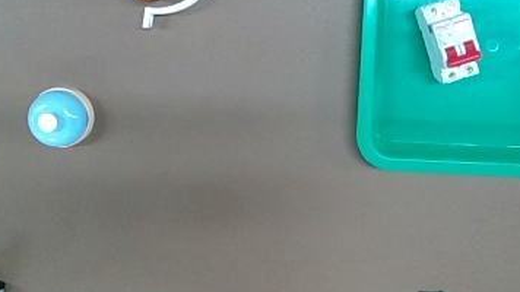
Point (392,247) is 0.0 in above the table.
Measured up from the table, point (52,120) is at 1.5 in.
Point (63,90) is 0.7 in above the table.
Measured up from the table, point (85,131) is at 0.7 in.
